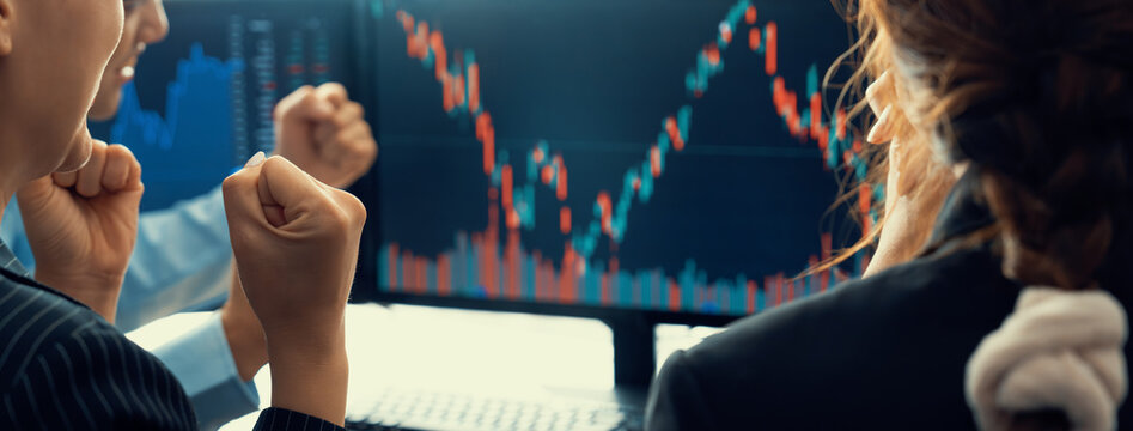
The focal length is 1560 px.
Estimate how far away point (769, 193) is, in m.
1.705
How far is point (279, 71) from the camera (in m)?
1.897
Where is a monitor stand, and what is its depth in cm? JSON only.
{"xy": [633, 351], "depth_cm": 185.1}
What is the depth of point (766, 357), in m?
1.077
